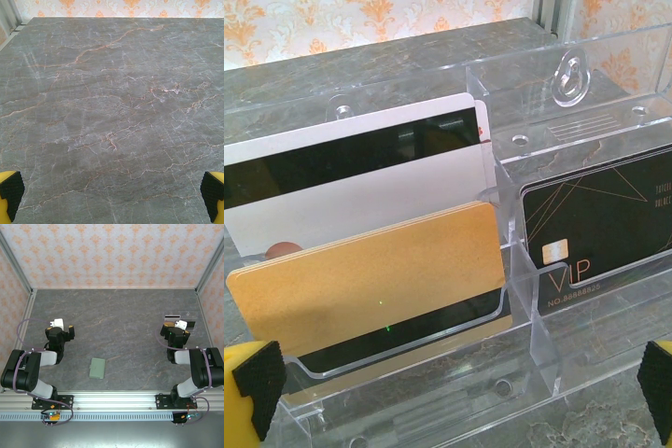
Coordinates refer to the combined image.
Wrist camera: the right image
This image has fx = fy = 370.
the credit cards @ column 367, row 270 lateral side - left
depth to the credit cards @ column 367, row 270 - 121 mm
